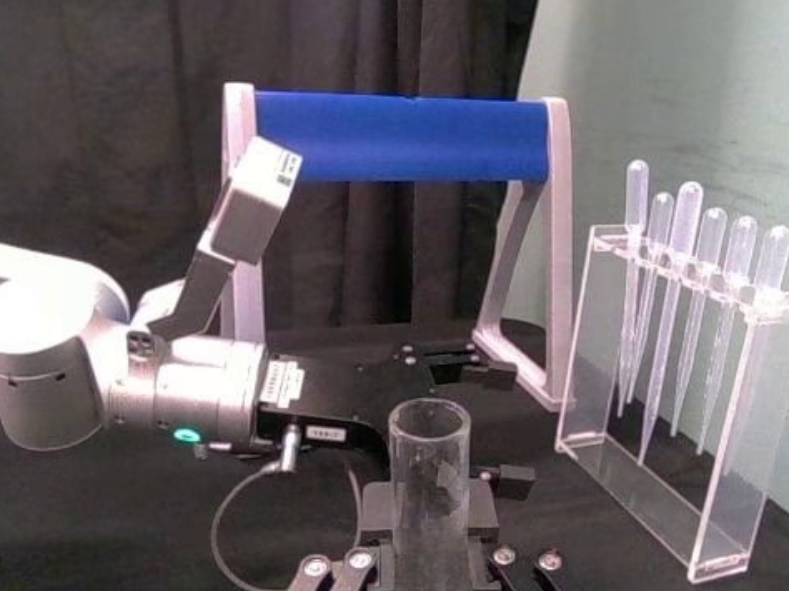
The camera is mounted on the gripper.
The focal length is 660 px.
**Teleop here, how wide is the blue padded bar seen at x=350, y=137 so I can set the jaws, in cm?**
The true width of the blue padded bar seen at x=350, y=137 is 6.7 cm.

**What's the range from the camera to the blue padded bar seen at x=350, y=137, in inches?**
The blue padded bar seen at x=350, y=137 appears at a camera distance of 20.4 in.

